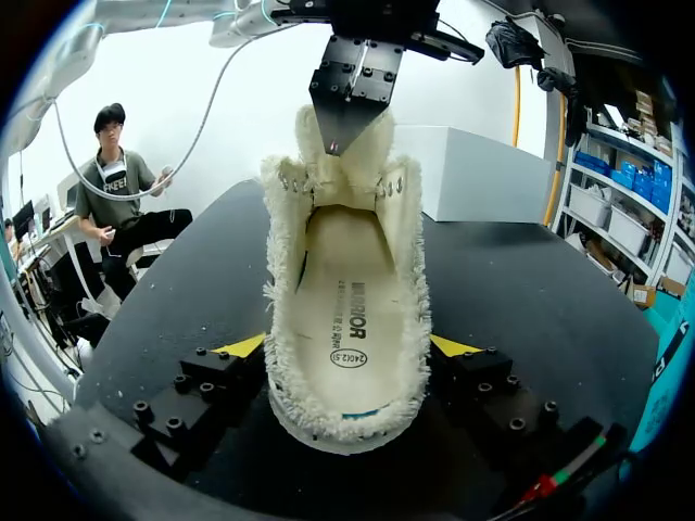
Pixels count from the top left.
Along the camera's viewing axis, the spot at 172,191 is 125.2 cm out.
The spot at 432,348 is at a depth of 9.3 cm.
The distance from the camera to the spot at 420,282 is 9.6 cm.
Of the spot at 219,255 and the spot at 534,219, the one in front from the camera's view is the spot at 219,255.
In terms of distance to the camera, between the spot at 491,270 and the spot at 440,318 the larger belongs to the spot at 491,270.
